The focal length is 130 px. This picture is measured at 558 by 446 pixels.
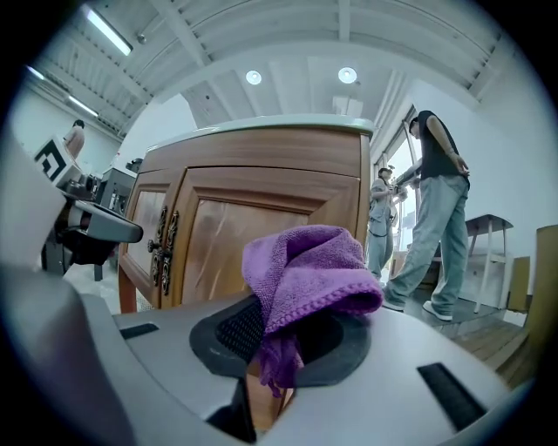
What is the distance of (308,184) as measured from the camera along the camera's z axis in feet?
0.48

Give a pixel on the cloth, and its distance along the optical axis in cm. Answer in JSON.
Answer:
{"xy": [304, 269], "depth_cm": 8.7}

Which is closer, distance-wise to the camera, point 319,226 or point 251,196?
point 319,226

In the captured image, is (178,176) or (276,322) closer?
(276,322)

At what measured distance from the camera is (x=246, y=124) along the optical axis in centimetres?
18.4

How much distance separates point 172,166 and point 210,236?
19.2cm

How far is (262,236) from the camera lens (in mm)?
153

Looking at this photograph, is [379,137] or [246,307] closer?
[246,307]

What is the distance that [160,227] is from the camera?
18.4 cm

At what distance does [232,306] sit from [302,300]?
0.142 ft

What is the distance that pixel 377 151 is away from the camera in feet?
13.63

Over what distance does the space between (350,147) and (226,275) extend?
8.98 inches

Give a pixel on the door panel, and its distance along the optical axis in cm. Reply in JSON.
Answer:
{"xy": [234, 239], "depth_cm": 16.0}

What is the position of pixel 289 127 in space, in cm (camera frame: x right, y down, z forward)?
(1.0, -14.2, 16.7)

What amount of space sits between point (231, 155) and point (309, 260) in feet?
0.61

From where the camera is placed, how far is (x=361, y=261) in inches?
3.38

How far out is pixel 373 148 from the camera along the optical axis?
4.14 meters

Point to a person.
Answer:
[440,218]

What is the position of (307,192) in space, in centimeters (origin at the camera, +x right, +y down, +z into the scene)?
(2.9, -3.7, 14.4)

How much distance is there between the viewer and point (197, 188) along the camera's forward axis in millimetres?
184
